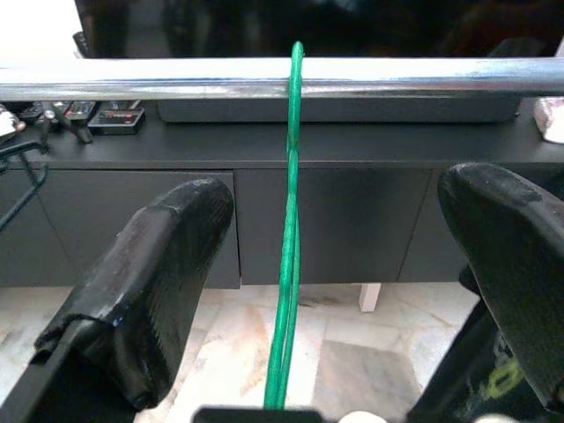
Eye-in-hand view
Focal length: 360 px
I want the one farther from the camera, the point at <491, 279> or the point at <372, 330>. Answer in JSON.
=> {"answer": "point at <372, 330>"}
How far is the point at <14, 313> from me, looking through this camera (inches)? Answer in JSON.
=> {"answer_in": 39.7}
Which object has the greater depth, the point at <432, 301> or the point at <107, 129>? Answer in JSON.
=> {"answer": "point at <432, 301>"}
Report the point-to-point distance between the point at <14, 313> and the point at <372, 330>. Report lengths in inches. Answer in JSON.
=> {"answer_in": 39.1}
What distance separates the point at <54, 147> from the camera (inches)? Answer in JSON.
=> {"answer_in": 25.8}
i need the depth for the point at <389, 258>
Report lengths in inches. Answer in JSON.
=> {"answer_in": 31.2}
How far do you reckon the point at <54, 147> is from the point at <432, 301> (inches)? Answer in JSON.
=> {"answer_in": 38.6}
